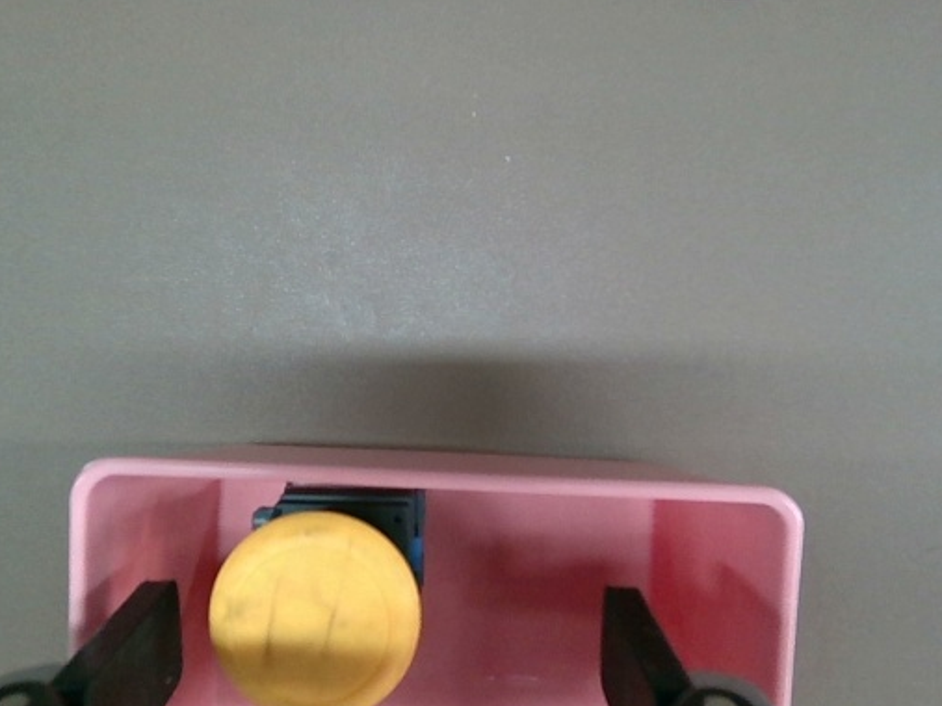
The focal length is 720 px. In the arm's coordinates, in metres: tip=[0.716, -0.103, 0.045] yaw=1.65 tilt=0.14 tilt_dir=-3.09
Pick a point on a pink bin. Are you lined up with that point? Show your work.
Pink bin: pixel (500, 703)
Spot straight below the gripper: (397, 604)
Offset right in the image ≈ 0.028 m
Offset up in the image ≈ -0.044 m
Image right, in the arm's axes = (cos(yaw), sin(yaw)) = (cos(1.65), sin(1.65)) = (-0.079, 0.997)
Image up, in the arm's axes = (-sin(yaw), cos(yaw)) = (-0.997, -0.079)
Move = offset right × image right + offset up × image up = 0.028 × (-0.079, 0.997) + (-0.044) × (-0.997, -0.079) = (0.042, 0.031) m
New position = tip + move = (0.716, -0.103) + (0.042, 0.031) = (0.758, -0.072) m
Length of the move = √(0.042² + 0.031²) = 0.052 m
Lined up (within 0.02 m)? 0.052 ≥ 0.02, so no
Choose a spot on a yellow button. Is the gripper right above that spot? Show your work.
Yellow button: pixel (314, 604)
Spot straight below the gripper: (397, 604)
Offset right in the image ≈ -0.012 m
Offset up in the image ≈ 0.013 m
Image right, in the arm's axes = (cos(yaw), sin(yaw)) = (cos(1.65), sin(1.65)) = (-0.079, 0.997)
Image up, in the arm's axes = (-sin(yaw), cos(yaw)) = (-0.997, -0.079)
Move = offset right × image right + offset up × image up = -0.012 × (-0.079, 0.997) + 0.013 × (-0.997, -0.079) = (-0.012, -0.013) m
New position = tip + move = (0.716, -0.103) + (-0.012, -0.013) = (0.704, -0.116) m
Length of the move = √((-0.012)² + (-0.013)²) = 0.018 m
Lined up (within 0.02 m)? 0.018 < 0.02, so yes
